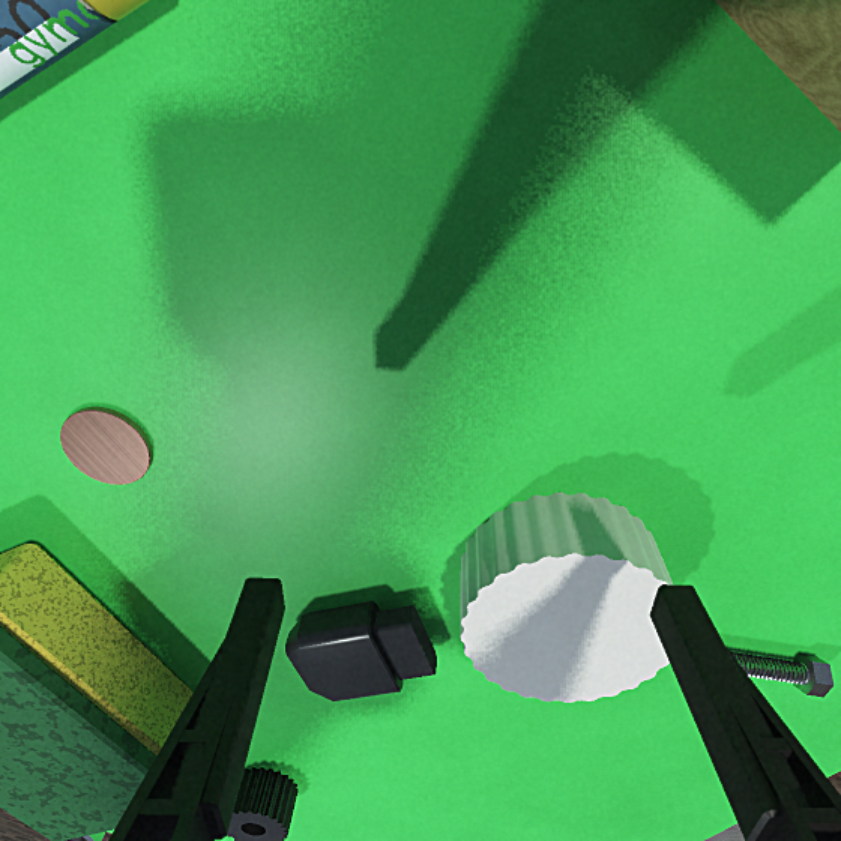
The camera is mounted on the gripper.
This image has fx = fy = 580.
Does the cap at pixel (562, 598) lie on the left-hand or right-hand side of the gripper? right
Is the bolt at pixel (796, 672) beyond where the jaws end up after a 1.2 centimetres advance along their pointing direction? yep
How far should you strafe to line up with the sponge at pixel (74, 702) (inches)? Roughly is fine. left: 4 inches
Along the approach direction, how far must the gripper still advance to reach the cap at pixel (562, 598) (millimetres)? approximately 19 millimetres
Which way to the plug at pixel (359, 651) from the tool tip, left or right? left
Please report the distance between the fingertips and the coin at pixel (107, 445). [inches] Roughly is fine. approximately 4 inches
